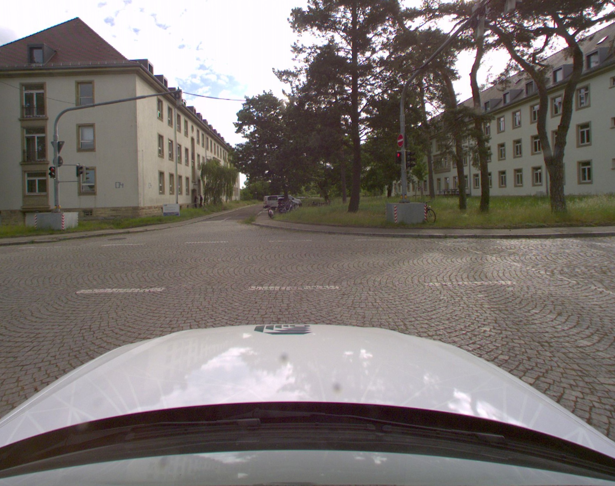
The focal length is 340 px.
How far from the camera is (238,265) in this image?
767 centimetres

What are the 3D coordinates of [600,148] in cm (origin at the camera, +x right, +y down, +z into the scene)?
(2598, -854, 3208)

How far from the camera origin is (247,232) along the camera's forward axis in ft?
50.9

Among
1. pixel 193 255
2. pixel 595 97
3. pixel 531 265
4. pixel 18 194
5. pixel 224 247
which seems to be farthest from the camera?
pixel 595 97

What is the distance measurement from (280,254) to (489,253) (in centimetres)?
513

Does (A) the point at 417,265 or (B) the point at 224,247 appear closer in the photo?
(A) the point at 417,265

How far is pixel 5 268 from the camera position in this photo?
7696 millimetres

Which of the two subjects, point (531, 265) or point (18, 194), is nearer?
point (531, 265)

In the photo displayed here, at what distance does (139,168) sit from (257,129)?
14.2 meters

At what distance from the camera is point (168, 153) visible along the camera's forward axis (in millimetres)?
32207

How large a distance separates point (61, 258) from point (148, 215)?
787 inches

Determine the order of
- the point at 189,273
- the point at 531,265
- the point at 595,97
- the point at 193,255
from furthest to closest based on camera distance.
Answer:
the point at 595,97, the point at 193,255, the point at 531,265, the point at 189,273

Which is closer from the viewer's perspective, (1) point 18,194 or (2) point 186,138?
(1) point 18,194

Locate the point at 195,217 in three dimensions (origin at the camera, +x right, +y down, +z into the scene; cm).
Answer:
(-981, -214, 2847)

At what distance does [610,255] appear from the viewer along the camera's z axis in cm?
846

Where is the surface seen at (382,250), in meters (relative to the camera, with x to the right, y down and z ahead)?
(1.93, 0.16, 9.37)

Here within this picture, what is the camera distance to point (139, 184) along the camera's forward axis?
25.7m

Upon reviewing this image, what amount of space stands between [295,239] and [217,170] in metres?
35.4

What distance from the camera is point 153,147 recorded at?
28.3 meters

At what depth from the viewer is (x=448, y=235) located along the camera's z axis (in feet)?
43.3

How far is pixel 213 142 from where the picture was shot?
5499 centimetres

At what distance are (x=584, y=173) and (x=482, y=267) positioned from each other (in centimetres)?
3605

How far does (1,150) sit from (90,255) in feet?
80.4
